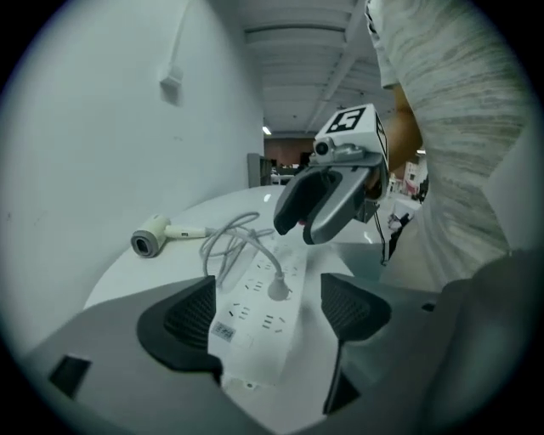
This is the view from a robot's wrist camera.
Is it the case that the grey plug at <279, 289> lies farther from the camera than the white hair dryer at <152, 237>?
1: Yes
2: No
2: No
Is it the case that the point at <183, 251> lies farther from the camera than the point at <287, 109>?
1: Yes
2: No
2: No
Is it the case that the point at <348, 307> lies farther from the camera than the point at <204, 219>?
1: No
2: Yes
1: No
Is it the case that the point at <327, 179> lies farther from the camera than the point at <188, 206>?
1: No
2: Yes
1: No
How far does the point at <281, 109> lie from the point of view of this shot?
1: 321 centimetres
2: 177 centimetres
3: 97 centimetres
1: 321 centimetres
